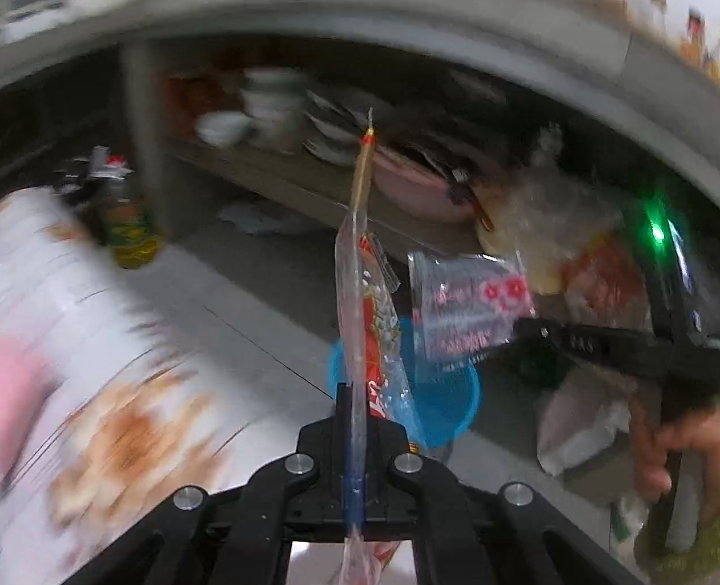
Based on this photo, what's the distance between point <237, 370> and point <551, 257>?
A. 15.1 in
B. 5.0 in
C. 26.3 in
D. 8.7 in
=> C
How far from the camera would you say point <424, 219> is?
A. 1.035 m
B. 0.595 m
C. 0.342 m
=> B
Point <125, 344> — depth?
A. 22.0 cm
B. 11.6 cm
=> A
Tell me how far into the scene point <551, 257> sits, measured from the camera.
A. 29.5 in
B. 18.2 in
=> B
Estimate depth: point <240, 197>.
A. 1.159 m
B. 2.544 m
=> A
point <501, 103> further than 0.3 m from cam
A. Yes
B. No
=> A
